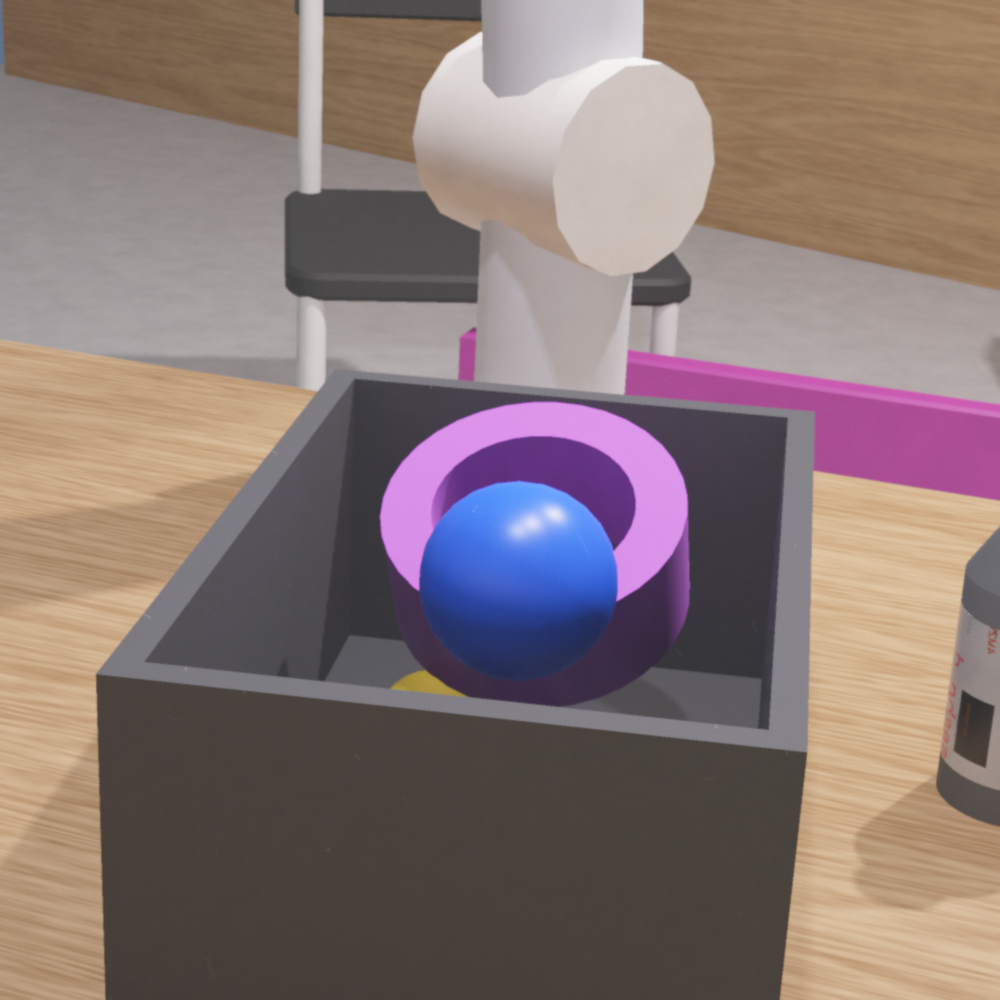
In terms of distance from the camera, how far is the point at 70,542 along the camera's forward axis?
0.972 meters

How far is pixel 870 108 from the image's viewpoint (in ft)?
13.464

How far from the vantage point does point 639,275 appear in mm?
2177

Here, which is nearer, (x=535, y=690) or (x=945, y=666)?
(x=535, y=690)

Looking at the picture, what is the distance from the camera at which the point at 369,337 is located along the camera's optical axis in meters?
3.525

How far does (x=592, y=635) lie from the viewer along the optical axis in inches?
26.15

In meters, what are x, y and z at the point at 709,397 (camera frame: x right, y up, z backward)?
(0.217, 0.106, -2.096)

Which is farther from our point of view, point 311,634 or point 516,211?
point 516,211

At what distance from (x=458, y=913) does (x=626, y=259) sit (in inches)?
18.79

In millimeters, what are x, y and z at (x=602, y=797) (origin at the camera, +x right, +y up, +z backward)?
(28, -83, -562)

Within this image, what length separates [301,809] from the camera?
578 mm

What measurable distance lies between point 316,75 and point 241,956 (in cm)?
194.6

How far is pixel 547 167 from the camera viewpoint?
949mm

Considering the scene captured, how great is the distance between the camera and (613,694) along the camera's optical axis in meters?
0.839

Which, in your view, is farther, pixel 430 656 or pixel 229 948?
pixel 430 656

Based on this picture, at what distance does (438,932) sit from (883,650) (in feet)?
1.212

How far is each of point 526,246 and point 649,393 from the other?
3.706 feet
